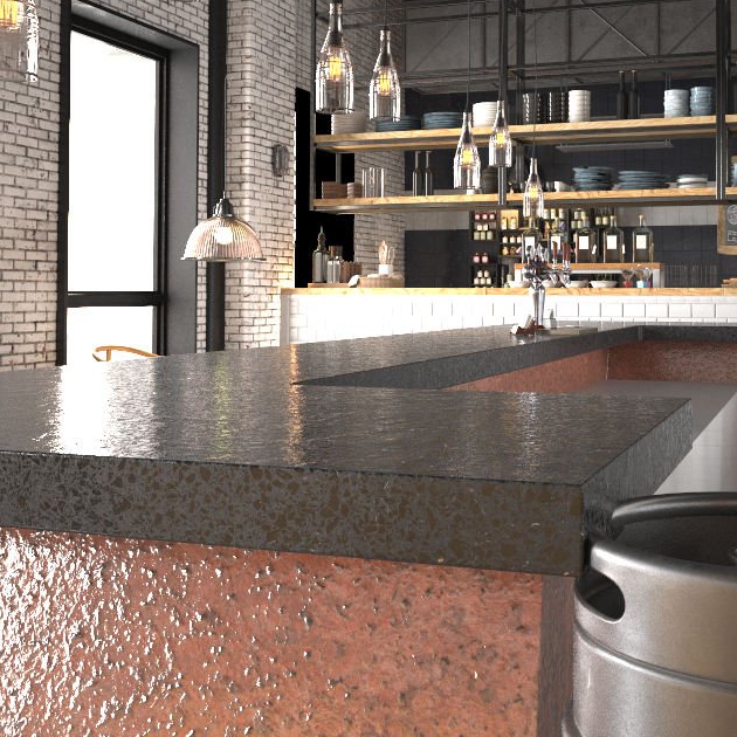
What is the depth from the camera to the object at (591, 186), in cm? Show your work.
Edge pixels: (574, 186), (613, 184)
Physical size across the view ≈ 34.2 cm
Apparent size = √((613 − 574)² + (186 − 184)²) = 39 px
Focal length ≈ 1040 px
Depth = focal length × physical size / apparent size = 1040 × 34.2 / 39 = 912.0 cm
